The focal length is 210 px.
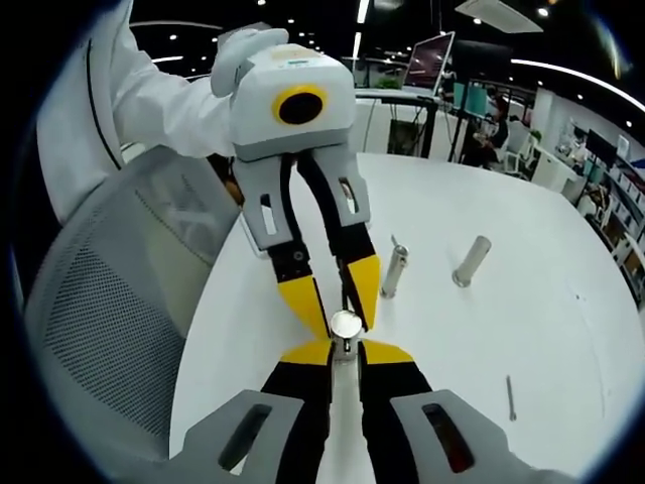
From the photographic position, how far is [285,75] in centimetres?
7.2

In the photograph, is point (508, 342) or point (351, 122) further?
point (508, 342)

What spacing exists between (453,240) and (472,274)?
0.08 m

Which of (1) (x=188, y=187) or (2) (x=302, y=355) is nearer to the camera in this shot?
(2) (x=302, y=355)

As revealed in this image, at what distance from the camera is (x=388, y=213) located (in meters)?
0.32

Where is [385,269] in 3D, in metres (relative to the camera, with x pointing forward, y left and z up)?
(0.243, -0.058, -0.027)

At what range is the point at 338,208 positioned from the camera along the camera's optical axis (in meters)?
0.13

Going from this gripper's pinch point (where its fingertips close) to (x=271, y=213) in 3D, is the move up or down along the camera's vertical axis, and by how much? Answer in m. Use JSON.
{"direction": "up", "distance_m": 0.082}

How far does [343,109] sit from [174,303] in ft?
0.91

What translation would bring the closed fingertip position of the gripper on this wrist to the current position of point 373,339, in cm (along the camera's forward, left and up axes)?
(5.6, -3.1, -2.3)

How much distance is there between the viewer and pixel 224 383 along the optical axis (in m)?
0.14

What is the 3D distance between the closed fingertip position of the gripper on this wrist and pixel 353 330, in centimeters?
1.4

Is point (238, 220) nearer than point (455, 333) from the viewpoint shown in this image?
No

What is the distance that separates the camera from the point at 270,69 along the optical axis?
70 millimetres

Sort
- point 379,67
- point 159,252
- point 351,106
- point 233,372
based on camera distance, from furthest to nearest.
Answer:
point 379,67, point 159,252, point 233,372, point 351,106

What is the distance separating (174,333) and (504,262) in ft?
1.51

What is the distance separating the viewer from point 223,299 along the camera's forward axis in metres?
0.21

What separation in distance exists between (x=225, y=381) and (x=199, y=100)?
27.2 centimetres

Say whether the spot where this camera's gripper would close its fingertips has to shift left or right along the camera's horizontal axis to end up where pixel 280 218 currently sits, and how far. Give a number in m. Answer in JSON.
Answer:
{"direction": "left", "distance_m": 0.036}

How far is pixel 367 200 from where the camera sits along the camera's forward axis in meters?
0.14

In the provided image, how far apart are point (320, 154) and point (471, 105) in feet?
6.15

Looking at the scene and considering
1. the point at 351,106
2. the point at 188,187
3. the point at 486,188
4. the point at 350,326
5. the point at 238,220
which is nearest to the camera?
the point at 351,106

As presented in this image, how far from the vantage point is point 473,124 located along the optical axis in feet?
5.37

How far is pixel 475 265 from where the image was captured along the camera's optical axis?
19.9cm

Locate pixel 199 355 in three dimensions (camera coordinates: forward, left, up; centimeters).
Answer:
(15.7, 13.3, -10.6)

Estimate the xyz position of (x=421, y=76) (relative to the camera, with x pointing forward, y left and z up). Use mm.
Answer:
(506, -290, 575)

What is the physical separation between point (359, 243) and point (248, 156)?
8.8 centimetres
